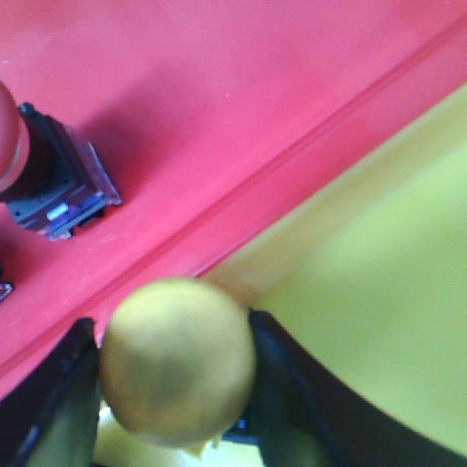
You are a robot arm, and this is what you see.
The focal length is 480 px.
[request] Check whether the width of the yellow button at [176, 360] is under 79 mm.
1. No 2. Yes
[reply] 2
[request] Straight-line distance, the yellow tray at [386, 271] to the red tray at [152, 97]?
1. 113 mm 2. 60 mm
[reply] 1
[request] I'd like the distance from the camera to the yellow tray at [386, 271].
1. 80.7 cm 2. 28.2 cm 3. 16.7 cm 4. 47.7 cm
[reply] 3
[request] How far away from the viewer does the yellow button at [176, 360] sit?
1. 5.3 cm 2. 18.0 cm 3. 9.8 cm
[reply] 3
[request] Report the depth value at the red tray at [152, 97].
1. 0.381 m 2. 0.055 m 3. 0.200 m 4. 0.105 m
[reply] 3
